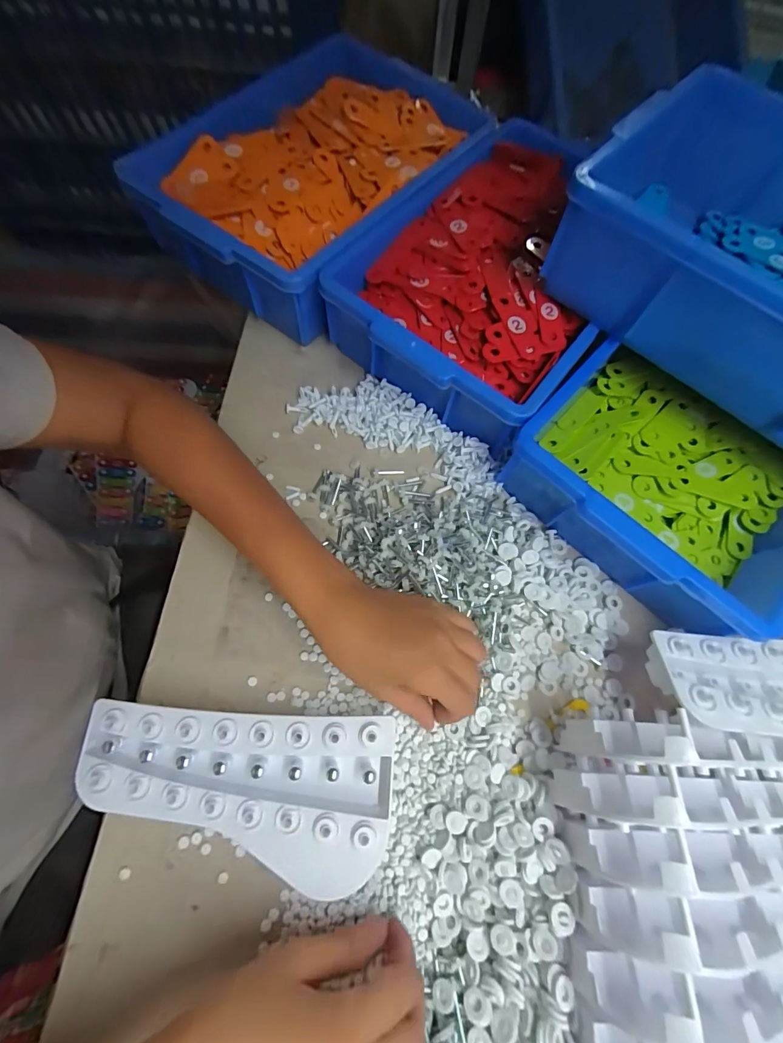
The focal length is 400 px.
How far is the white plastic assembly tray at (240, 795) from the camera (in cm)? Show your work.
Endpoints: (75, 789), (391, 807)
Physical size: about 23.9 cm
Size in pixels = sqrt((391 - 75)^2 + (807 - 789)^2) = 317 px
Distance = focal length * physical size / size in pixels = 400 * 23.9 / 317 = 30.2 cm
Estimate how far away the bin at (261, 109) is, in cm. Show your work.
Endpoints: (379, 52), (196, 277)
Physical size: about 34.7 cm
Size in pixels = sqrt((379 - 196)^2 + (277 - 52)^2) = 290 px
Distance = focal length * physical size / size in pixels = 400 * 34.7 / 290 = 47.9 cm
